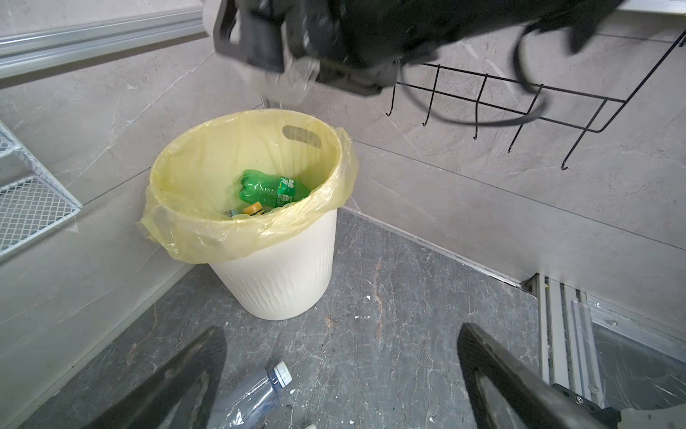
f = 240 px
Please tell me whether the surface at (358, 81) or the surface at (536, 203) is farther from the camera.
The surface at (536, 203)

Can you tell how far the surface at (246, 115) is from the camera?
~437 mm

I'd like the distance from the camera to the surface at (366, 73).
~158 mm

Please tell me the depth of the surface at (327, 378) as seen from the camera.
~416 mm

How far is the surface at (388, 291) from where the picture was taken?
~523 mm

